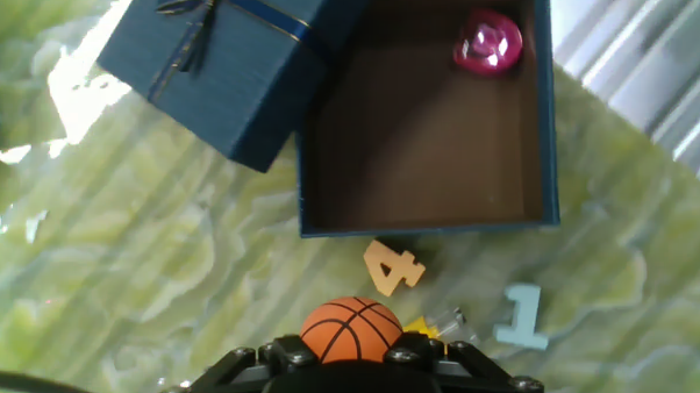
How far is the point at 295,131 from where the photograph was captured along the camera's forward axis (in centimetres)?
29.8

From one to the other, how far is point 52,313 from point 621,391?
1.316 feet

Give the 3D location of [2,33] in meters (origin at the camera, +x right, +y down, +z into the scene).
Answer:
(-0.252, -0.119, 0.387)

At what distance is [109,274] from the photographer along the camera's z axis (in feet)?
1.253

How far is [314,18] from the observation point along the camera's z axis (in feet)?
0.893

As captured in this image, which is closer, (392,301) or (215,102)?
(215,102)

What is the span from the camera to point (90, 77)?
0.382 metres

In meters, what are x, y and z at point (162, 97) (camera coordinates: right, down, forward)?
(-0.109, -0.058, 0.309)

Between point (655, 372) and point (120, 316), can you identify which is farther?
point (120, 316)

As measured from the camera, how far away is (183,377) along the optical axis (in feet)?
1.241

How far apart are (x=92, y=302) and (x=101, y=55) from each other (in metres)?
0.174

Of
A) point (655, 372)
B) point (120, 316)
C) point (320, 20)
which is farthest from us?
point (120, 316)

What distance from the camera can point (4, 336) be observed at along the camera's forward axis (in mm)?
389

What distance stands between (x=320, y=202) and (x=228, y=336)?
0.116 meters

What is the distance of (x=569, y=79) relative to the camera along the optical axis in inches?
13.90

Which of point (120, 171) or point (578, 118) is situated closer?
point (578, 118)

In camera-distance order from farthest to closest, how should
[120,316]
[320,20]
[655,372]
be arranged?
1. [120,316]
2. [655,372]
3. [320,20]

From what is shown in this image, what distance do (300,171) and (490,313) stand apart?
167mm

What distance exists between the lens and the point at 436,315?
0.361 meters

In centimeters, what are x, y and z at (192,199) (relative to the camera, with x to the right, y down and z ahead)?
(-11.2, 0.2, 37.6)

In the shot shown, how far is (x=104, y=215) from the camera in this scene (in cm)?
38.2

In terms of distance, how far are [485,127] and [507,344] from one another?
5.87 inches

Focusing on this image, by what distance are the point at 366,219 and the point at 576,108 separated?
160 millimetres
